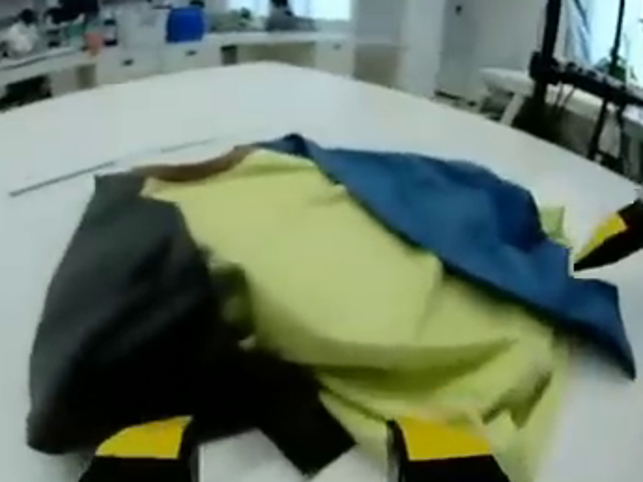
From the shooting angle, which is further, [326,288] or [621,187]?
[621,187]

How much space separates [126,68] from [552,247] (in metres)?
2.293

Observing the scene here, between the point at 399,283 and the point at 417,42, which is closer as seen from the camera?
the point at 399,283

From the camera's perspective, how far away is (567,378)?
0.173 meters

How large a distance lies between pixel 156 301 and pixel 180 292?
1.0 centimetres

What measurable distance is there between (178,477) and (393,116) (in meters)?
0.600

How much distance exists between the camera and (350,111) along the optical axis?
0.604 metres

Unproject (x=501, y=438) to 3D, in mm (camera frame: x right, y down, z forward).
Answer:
(70, 74, 126)

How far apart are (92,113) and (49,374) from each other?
0.614 metres

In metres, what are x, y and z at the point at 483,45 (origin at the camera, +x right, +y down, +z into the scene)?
(1.915, -2.275, 3.963)

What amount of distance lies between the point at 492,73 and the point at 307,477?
91.27 inches

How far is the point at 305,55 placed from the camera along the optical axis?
2.812 m

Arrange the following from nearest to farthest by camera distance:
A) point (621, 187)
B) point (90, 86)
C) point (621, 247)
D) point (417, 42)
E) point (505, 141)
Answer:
point (621, 247)
point (621, 187)
point (505, 141)
point (90, 86)
point (417, 42)

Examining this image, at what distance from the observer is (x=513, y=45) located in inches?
145.17

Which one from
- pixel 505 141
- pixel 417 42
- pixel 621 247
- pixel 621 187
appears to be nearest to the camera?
pixel 621 247

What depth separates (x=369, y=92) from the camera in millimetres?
763

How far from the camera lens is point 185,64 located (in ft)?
6.972

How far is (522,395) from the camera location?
0.143 m

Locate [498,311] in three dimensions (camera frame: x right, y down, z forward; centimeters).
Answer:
(10.4, 4.0, 21.4)

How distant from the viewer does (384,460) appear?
0.447 ft

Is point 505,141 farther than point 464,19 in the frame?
No

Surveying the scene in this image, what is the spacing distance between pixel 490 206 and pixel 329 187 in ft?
0.437

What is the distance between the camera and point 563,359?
0.182 meters
